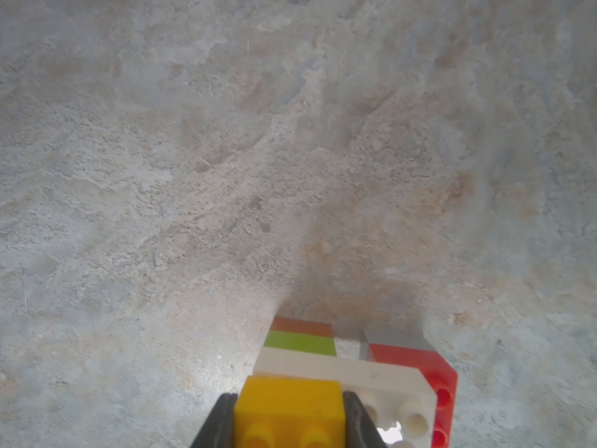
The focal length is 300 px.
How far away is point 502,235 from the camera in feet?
0.51

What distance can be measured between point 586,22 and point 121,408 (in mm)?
309

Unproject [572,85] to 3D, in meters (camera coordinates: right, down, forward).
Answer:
(0.131, -0.062, 0.151)

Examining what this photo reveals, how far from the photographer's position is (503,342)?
0.15m

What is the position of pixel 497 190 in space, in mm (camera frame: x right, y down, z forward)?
(100, -15, 154)

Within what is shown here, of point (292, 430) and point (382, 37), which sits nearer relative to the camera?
point (292, 430)

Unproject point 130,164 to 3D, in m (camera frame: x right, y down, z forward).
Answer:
(-0.096, -0.031, 0.165)

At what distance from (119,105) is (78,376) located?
0.15 metres

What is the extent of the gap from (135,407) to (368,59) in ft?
0.73

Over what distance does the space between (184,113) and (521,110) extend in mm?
173

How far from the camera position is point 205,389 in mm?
165

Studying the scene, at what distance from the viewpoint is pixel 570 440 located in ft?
0.51

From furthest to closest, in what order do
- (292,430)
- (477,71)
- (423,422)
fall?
(477,71) → (423,422) → (292,430)

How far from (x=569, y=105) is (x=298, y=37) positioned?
0.448 ft

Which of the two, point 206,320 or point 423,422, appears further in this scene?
point 206,320

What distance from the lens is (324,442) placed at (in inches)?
2.86

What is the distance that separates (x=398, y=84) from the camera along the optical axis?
15.6 centimetres

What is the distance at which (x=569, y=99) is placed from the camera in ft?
0.50

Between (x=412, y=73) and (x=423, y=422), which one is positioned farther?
(x=412, y=73)

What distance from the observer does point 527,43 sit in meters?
0.15

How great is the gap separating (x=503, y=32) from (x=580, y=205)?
0.09m

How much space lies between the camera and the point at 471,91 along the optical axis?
0.15m

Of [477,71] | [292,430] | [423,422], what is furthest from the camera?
[477,71]
